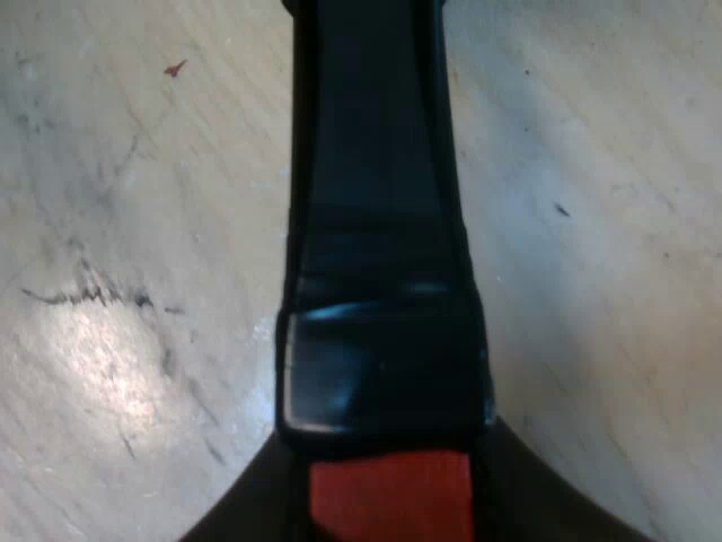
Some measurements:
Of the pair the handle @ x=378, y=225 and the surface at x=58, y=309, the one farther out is the surface at x=58, y=309.
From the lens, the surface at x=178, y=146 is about 6.9 inches away.
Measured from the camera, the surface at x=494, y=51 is 7.1 inches away.
